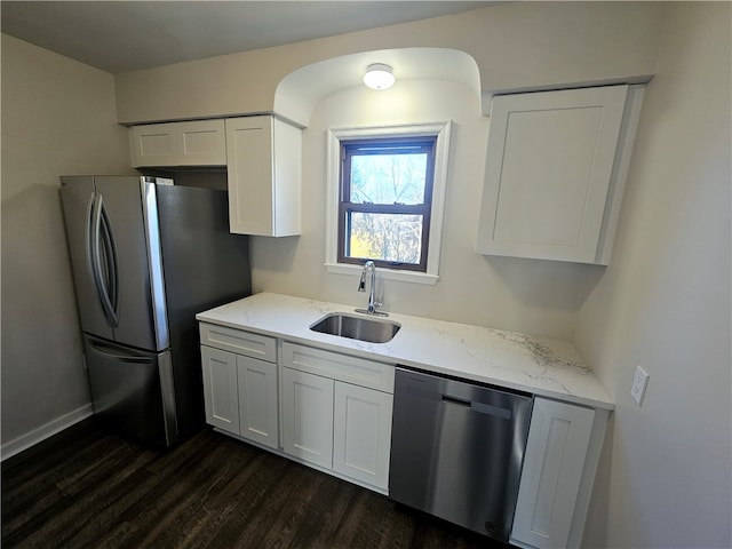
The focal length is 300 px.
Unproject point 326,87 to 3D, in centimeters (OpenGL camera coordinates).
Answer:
(-25, 121, -192)

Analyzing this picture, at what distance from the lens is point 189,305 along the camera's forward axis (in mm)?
1924

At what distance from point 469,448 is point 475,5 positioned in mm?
1991

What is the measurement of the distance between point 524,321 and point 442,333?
0.52 m

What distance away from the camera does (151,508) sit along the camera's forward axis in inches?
61.1

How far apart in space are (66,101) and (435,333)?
9.11 feet

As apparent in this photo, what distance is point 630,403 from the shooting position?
3.47ft

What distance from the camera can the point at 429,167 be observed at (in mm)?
1895

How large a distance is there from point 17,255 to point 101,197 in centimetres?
67

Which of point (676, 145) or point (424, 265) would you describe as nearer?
point (676, 145)

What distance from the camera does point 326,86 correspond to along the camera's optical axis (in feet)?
6.25

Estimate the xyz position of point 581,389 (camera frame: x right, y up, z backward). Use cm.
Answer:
(90, -48, -124)

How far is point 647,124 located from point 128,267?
2603 millimetres

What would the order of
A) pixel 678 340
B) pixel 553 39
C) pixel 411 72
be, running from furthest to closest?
pixel 411 72, pixel 553 39, pixel 678 340

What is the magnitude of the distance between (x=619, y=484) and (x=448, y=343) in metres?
0.81

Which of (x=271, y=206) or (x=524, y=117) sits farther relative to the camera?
(x=271, y=206)

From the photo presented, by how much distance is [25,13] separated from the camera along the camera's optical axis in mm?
1475

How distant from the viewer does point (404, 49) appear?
1488 millimetres

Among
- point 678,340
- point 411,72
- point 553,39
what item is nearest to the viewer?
point 678,340

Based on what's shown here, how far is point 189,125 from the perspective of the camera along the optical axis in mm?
2031

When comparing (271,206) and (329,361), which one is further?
(271,206)

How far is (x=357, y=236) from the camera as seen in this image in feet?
7.16

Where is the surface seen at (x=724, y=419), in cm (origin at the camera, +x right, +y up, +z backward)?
(82, -33, -68)
